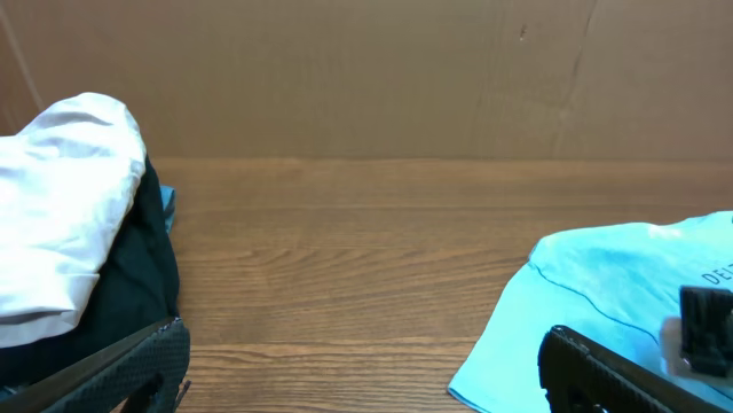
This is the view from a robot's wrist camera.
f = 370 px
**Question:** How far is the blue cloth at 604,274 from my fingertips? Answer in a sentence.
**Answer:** From the end effector fingertips to the blue cloth at 604,274 it is 34.7 centimetres.

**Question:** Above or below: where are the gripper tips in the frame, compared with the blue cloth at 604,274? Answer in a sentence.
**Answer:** The gripper tips appear below the blue cloth at 604,274 in the frame.

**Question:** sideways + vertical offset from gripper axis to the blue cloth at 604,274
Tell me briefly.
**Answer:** Shift 22.7 centimetres right and 14.2 centimetres down.

